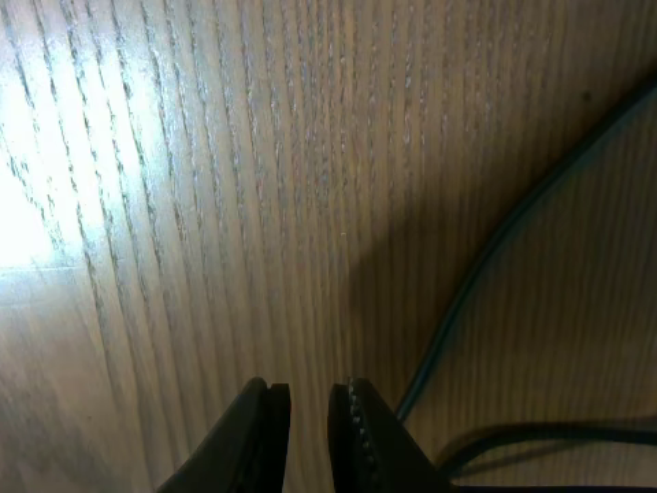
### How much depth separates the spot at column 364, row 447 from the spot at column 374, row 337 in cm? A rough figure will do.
7

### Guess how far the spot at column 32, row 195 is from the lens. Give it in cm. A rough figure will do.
12

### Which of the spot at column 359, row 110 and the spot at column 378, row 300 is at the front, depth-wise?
spot at column 359, row 110

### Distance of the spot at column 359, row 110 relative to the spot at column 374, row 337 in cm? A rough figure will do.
7

